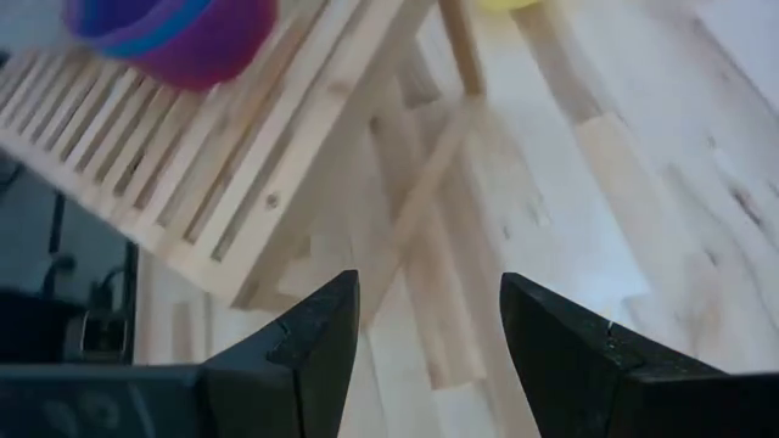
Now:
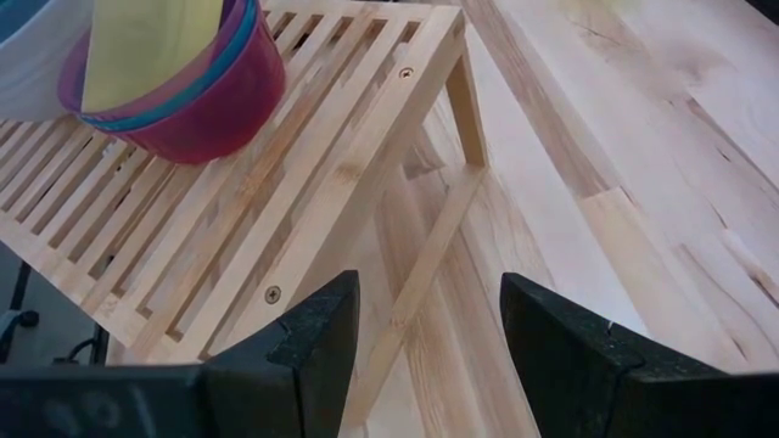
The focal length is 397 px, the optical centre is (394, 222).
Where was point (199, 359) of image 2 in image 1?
[212, 256]
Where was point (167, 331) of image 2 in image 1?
[183, 236]
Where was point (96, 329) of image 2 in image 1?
[125, 258]
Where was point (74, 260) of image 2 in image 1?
[99, 181]
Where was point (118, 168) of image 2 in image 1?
[132, 94]
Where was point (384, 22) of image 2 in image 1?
out of view
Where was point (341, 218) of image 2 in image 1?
[333, 130]
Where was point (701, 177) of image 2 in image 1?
[696, 98]
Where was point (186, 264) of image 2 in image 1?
[197, 178]
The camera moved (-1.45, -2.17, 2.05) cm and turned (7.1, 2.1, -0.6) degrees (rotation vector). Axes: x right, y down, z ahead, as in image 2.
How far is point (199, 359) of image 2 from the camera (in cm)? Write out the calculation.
Same point in image 1: (212, 256)
Lens distortion: small
Without the rotation = (212, 256) rotated by (-7.1, -2.1, 0.6) degrees = (190, 305)
Shift in y = 305 - 359 = -54 px
Pixels from centre = 305 - 222 = 83 px
Depth = (focal length · move down - pixels from centre · move ahead) / shift = (397 · (-2.17) - 83 · 2.05) / (-54) = (-861.49 - 170.15) / (-54) = -1031.64 / (-54) = 19.1 cm
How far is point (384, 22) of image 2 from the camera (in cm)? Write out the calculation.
Same point in image 1: out of view, so can't triangulate
Depth ≈ 25.9 cm
